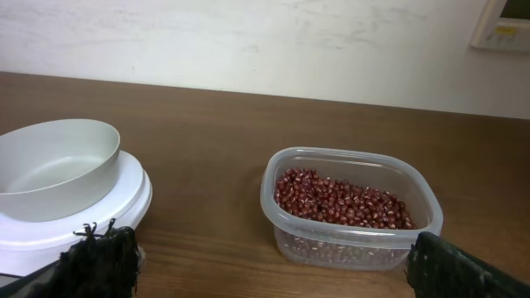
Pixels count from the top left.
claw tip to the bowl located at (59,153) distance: 12.9 inches.
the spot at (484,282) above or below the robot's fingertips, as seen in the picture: Below.
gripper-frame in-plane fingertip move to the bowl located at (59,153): 9.6 inches to the left; 2.9 inches down.
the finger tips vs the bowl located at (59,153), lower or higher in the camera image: Lower.
